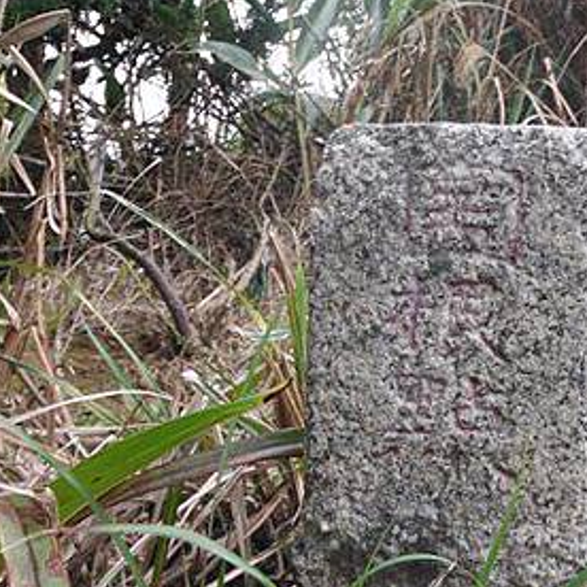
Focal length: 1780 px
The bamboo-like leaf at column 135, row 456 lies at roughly 74.1 cm from the camera.
